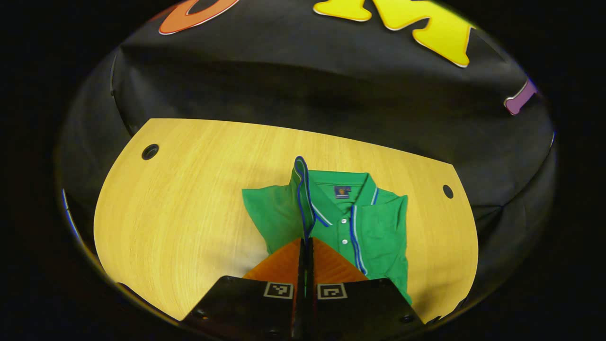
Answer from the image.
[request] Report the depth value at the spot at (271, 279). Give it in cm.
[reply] 7.1 centimeters.
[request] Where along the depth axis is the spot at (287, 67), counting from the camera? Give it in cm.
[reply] 20.6 centimeters.
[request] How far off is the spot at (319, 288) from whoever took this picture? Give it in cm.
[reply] 6.0 centimeters.
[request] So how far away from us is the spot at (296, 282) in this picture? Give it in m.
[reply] 0.069 meters.
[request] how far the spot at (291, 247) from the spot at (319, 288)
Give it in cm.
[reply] 6.1 centimeters.
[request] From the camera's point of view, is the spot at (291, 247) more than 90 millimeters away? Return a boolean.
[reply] True
